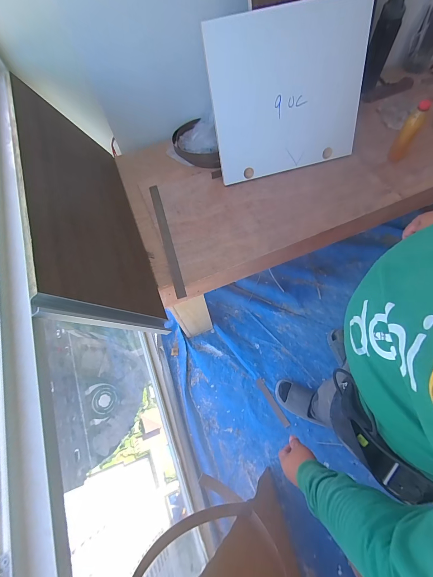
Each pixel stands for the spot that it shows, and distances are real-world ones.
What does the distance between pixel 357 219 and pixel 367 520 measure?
0.797 metres

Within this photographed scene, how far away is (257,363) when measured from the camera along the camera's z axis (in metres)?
1.303

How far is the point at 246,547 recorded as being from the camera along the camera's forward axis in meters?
0.573

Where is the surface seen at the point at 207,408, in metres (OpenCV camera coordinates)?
(-0.043, 0.554, 1.227)

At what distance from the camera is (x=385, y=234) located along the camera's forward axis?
1515 millimetres

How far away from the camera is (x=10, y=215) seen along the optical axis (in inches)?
20.96

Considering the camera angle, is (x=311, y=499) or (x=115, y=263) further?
(x=115, y=263)

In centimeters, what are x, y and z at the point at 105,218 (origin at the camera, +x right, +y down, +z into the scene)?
(-31.2, -19.8, 77.9)

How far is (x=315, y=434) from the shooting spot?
1.144m

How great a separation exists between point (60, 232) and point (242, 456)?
3.590 feet

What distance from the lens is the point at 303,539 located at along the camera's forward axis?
1006 millimetres

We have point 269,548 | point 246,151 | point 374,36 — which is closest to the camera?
point 269,548

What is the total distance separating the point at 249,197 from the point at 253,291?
64.8cm

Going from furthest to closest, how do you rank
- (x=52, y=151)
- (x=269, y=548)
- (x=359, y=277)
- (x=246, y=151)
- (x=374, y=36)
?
(x=359, y=277) > (x=374, y=36) > (x=246, y=151) > (x=52, y=151) > (x=269, y=548)

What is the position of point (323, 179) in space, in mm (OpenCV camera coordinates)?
(370, -377, 945)

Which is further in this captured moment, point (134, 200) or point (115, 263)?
point (134, 200)

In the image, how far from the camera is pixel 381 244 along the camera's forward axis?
1.496 metres

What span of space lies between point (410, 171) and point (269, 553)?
1.169m

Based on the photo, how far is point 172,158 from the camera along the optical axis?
1037mm

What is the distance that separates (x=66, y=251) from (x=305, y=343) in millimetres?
1127

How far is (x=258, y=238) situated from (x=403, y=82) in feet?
3.137

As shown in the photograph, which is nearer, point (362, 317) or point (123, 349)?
point (362, 317)

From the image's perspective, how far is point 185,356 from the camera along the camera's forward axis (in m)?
1.334
